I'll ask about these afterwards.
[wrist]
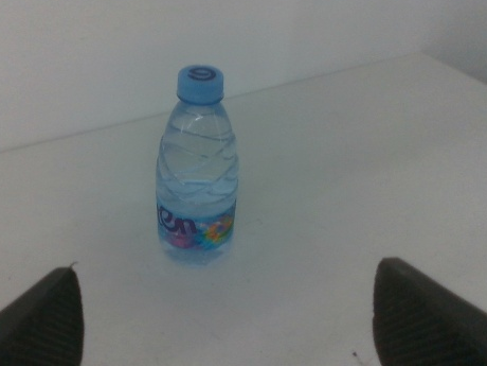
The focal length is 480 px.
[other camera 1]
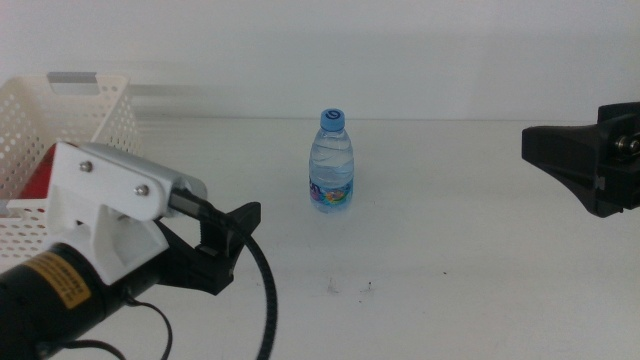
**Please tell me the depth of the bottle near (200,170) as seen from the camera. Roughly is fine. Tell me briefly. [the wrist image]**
Roughly 13 inches from the viewpoint.

